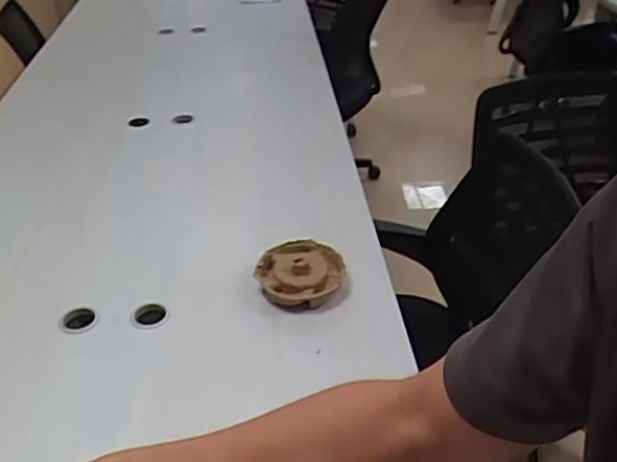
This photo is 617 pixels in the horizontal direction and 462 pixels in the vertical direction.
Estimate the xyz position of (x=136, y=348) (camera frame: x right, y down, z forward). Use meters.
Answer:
(-0.315, 0.216, 1.098)

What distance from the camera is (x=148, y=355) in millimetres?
1091

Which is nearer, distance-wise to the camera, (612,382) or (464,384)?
(612,382)

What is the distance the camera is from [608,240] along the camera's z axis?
0.308 meters

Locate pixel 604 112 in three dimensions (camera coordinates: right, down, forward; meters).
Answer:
(0.717, -0.286, 1.514)

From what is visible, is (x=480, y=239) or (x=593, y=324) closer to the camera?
(x=593, y=324)

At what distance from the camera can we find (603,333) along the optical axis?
0.313 m

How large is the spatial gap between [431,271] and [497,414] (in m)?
1.015

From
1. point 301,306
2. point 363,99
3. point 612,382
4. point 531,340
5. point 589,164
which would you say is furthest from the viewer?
point 363,99

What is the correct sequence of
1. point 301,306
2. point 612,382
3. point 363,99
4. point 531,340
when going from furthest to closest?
point 363,99
point 301,306
point 531,340
point 612,382

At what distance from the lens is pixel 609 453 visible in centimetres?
34.4

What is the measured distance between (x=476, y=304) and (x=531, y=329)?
109.8 cm

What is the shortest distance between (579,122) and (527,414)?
1.244 m

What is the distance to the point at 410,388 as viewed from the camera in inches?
17.40

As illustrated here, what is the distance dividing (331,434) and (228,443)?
7.9 centimetres

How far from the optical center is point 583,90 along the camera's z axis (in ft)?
4.830

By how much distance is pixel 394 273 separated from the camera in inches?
54.20

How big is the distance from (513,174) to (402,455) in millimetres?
1033

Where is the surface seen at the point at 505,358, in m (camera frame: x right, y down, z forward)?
(0.118, 0.077, 0.367)

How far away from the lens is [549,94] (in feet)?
4.497

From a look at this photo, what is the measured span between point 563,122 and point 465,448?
3.811 ft

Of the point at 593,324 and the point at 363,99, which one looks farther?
the point at 363,99

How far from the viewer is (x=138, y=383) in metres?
1.157
